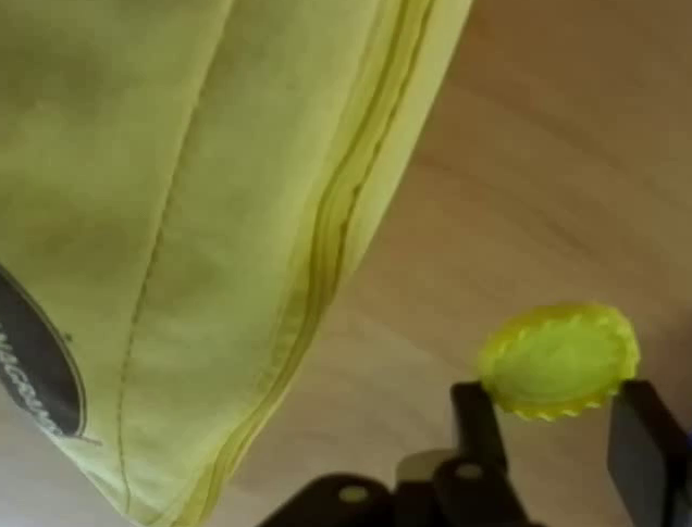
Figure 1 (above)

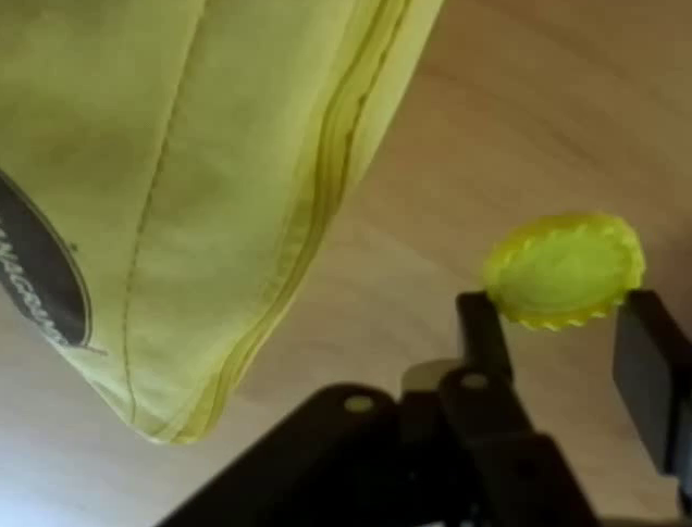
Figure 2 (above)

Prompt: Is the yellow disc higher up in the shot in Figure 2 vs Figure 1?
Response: Yes.

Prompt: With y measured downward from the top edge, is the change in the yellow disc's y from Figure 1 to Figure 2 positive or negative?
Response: Negative.

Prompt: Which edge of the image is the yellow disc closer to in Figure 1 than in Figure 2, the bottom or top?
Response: Bottom.

